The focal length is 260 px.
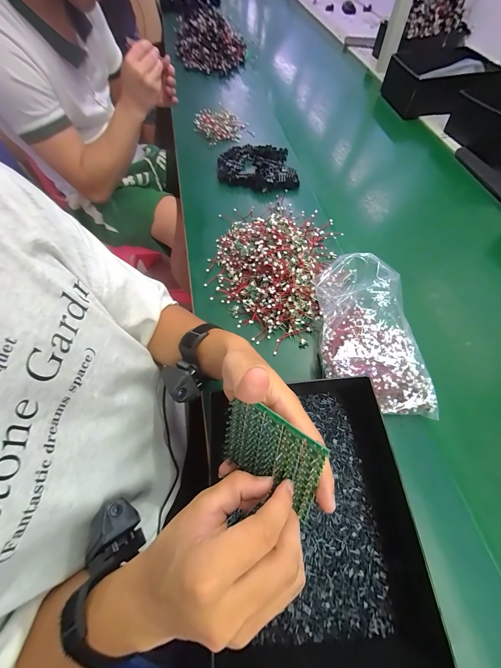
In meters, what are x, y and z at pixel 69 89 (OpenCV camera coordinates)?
(-0.414, -0.560, 0.589)

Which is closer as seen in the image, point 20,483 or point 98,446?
point 20,483

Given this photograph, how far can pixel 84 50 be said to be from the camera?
58.6 centimetres

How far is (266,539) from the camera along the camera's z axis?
156 mm

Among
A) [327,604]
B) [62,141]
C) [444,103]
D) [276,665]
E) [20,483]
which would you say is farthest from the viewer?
[444,103]

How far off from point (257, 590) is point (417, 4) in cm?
145.1

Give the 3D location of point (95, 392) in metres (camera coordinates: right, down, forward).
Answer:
(-0.146, 0.055, 0.246)

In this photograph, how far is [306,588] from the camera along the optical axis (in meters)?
0.254

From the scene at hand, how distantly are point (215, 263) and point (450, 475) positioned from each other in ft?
1.607

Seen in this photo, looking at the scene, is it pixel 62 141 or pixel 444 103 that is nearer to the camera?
pixel 62 141

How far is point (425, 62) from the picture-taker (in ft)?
2.408

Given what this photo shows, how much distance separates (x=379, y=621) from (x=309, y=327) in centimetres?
33.1

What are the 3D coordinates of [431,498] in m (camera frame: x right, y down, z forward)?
(0.225, 0.203, 0.323)

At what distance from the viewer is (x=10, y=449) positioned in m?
0.178

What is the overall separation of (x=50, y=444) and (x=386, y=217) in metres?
0.895

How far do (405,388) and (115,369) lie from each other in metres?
0.350

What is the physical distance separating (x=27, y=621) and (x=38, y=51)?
2.937 feet

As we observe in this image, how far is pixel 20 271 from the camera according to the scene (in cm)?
19.1

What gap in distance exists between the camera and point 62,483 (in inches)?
8.12

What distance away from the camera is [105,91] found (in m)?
0.696

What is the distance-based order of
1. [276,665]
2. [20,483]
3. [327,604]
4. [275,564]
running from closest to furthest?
1. [275,564]
2. [20,483]
3. [276,665]
4. [327,604]

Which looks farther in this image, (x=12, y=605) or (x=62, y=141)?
(x=62, y=141)

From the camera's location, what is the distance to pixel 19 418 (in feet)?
0.609
